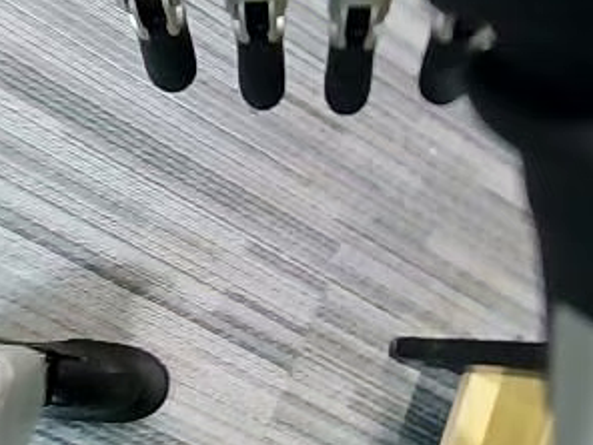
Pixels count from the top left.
1. What is the direct line distance between the spot at (71, 281) and the spot at (205, 255)?
1. 53.7 cm
2. 11.7 cm
3. 25.0 cm
2. 11.7 cm
2. distance camera the spot at (205, 255)
1. 12.5 cm
2. 60.3 cm
3. 27.4 cm
4. 132.4 cm
2. 60.3 cm
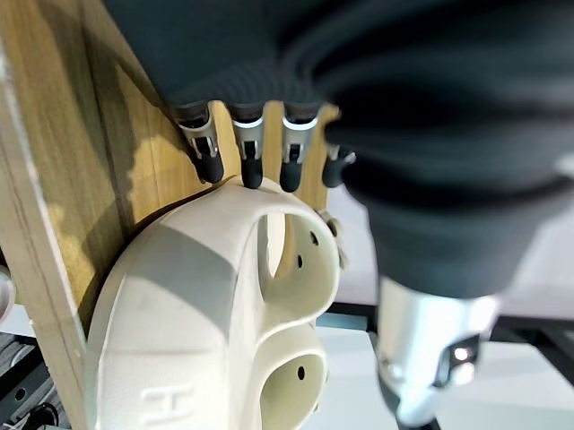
3. What is the direct line distance between the spot at (199, 275) and the spot at (447, 297)?
1. 7.6 cm
2. 11.9 cm
3. 18.8 cm
1. 7.6 cm
4. distance camera the spot at (438, 211)
1. 26.0 cm
2. 12.0 cm
3. 5.5 cm
3. 5.5 cm
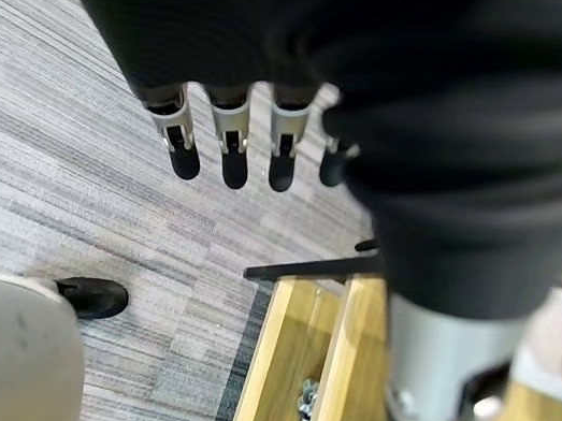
5. What is the direct line distance between the spot at (493, 389) and the spot at (495, 371)?
0.4 cm.
6. distance camera the spot at (493, 389)
1. 3.5 cm
2. 5.4 cm
2. 5.4 cm
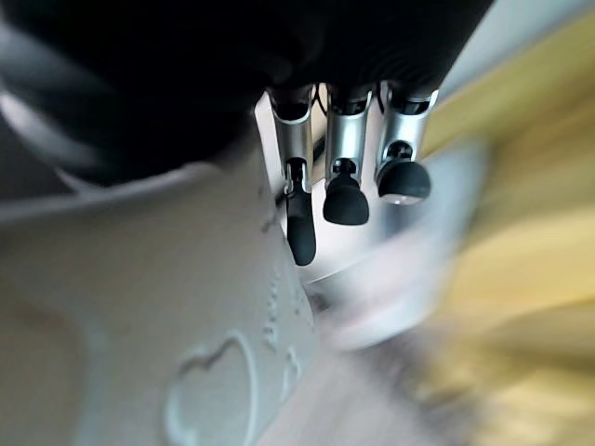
7. What is the direct line distance between the spot at (148, 191) and the spot at (293, 157)?
1. 2.2 cm
2. 8.7 cm
3. 4.4 cm
2. 8.7 cm
8. distance camera the spot at (426, 95)
1. 5.4 cm
2. 9.9 cm
2. 9.9 cm
